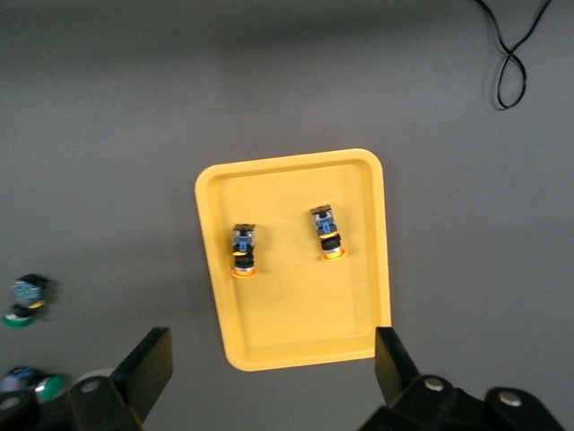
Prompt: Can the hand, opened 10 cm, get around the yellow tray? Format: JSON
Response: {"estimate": false}

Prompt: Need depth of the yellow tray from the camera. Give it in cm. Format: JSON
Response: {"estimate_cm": 56.9}

